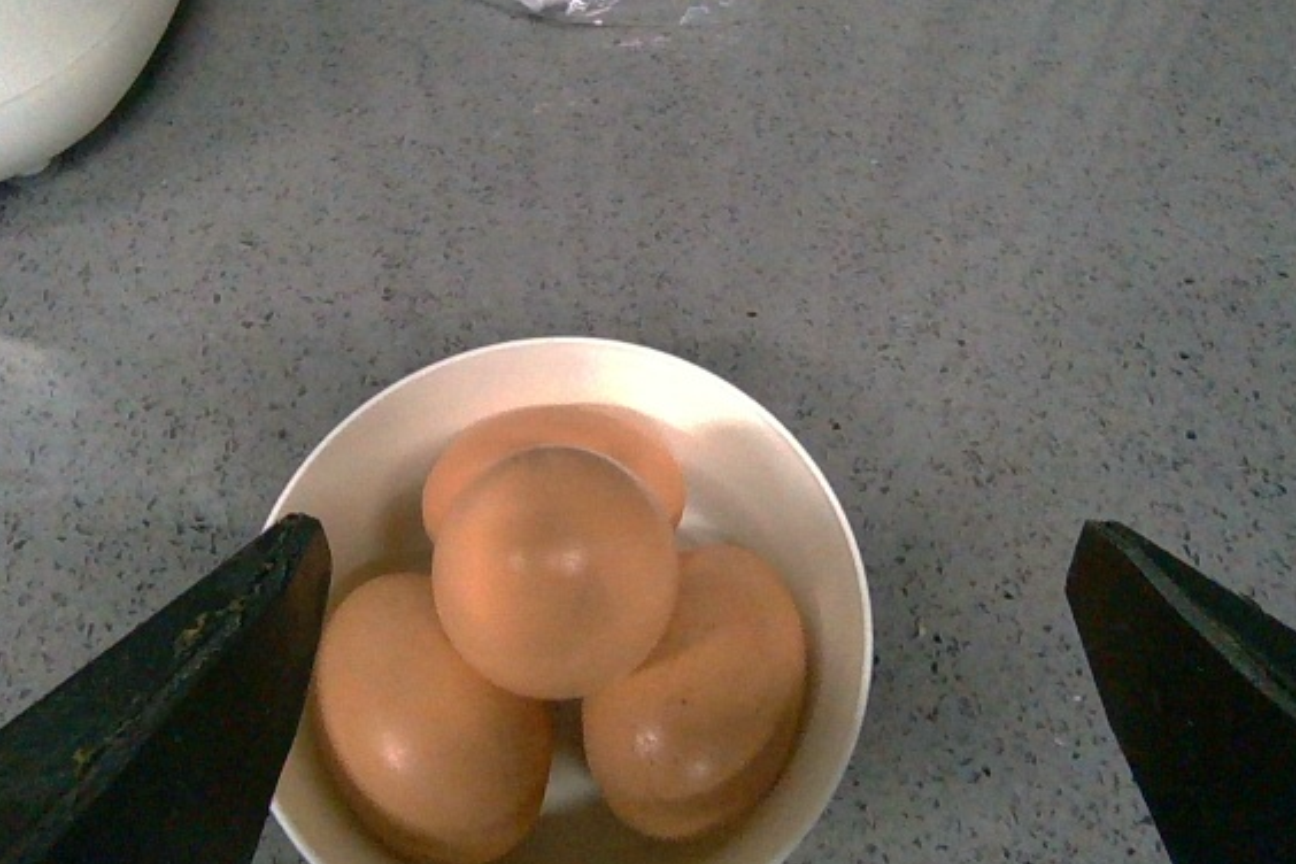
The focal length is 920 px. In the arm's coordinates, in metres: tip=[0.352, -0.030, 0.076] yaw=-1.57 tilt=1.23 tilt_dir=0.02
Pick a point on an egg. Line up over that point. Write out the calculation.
Egg: pixel (554, 571)
Spot straight below the gripper: (668, 758)
Offset right in the image ≈ -0.018 m
Offset up in the image ≈ 0.016 m
Image right, in the arm's axes = (cos(yaw), sin(yaw)) = (cos(-1.57), sin(-1.57)) = (0.001, -1.000)
Image up, in the arm's axes = (-sin(yaw), cos(yaw)) = (1.000, 0.001)
Move = offset right · image right + offset up · image up = -0.018 · (0.001, -1.000) + 0.016 · (1.000, 0.001) = (0.016, 0.018) m
Target = tip + move = (0.352, -0.030) + (0.016, 0.018) = (0.368, -0.012) m
Length of the move = √(0.016² + 0.018²) = 0.024 m
Lined up already (within 0.02 m)? 0.024 ≥ 0.02, so no
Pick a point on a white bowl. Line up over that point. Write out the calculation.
White bowl: pixel (759, 495)
Spot straight below the gripper: (668, 758)
Offset right in the image ≈ 0.020 m
Offset up in the image ≈ 0.055 m
Image right, in the arm's axes = (cos(yaw), sin(yaw)) = (cos(-1.57), sin(-1.57)) = (0.001, -1.000)
Image up, in the arm's axes = (-sin(yaw), cos(yaw)) = (1.000, 0.001)
Move = offset right · image right + offset up · image up = 0.020 · (0.001, -1.000) + 0.055 · (1.000, 0.001) = (0.055, -0.020) m
Target = tip + move = (0.352, -0.030) + (0.055, -0.020) = (0.407, -0.050) m
Length of the move = √(0.055² + (-0.020)²) = 0.059 m
Lined up already (within 0.02 m)? 0.059 ≥ 0.02, so no
